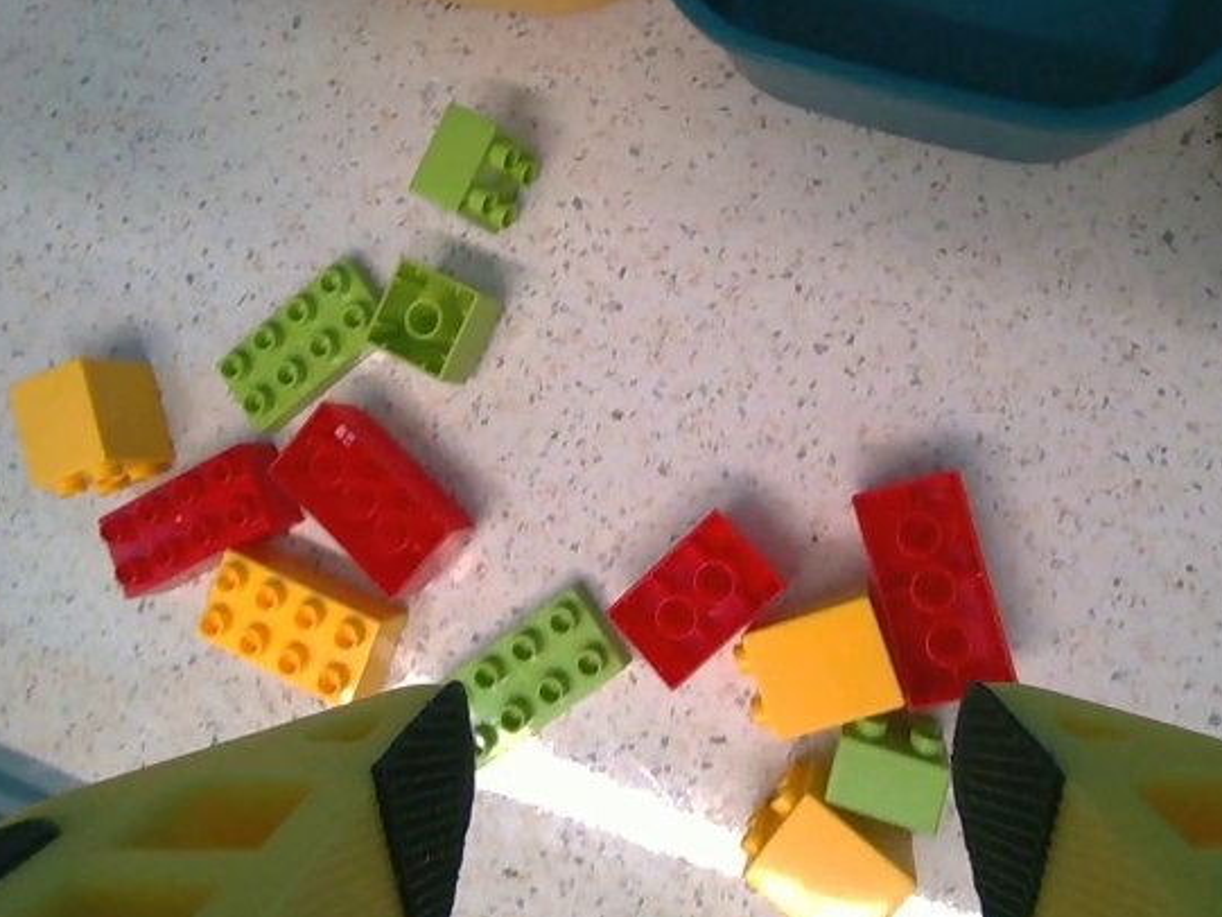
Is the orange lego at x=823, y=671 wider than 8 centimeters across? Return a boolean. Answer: false
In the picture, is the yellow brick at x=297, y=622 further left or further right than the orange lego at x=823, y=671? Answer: left
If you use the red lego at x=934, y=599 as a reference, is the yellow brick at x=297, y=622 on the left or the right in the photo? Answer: left
